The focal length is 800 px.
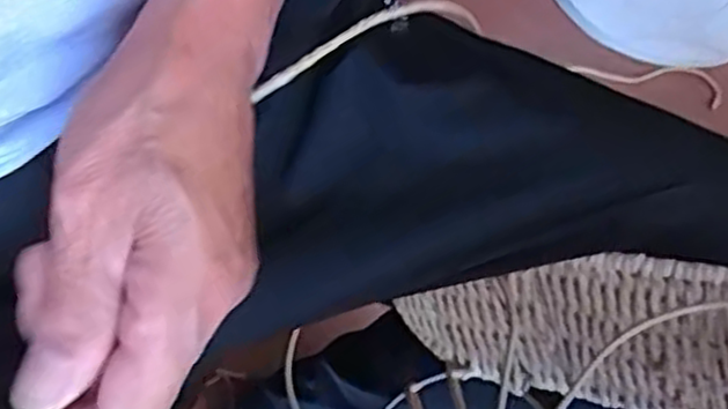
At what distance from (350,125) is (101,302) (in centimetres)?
18.8

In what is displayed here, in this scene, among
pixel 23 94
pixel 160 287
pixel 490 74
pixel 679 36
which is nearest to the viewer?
pixel 160 287

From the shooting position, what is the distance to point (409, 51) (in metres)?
0.415

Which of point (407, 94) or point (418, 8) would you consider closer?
point (407, 94)

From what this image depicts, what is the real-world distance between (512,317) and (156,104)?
0.830 feet

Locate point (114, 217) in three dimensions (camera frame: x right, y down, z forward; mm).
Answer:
(-79, 4, 244)

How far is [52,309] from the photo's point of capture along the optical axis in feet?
0.832

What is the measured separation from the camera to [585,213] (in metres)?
0.371

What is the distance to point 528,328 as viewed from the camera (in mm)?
438

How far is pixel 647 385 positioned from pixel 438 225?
0.427ft

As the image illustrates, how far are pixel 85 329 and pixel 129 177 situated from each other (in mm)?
52

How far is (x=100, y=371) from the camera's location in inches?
10.08

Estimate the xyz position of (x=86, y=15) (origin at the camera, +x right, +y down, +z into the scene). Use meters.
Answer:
(-0.111, -0.075, 0.302)

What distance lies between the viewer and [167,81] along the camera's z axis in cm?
25.1

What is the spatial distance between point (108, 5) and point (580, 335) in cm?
28.1

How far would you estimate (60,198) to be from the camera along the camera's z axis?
0.246 meters

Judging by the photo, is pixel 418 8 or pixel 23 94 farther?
pixel 418 8

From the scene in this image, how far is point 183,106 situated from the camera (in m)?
0.251

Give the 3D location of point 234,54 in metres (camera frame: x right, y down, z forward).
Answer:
(-0.046, -0.053, 0.271)

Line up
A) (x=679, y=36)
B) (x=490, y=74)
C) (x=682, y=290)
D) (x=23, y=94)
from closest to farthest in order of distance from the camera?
(x=23, y=94) < (x=682, y=290) < (x=490, y=74) < (x=679, y=36)

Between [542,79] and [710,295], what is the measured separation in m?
0.129

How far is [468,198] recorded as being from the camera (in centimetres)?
39.0

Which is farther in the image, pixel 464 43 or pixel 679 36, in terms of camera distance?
pixel 679 36
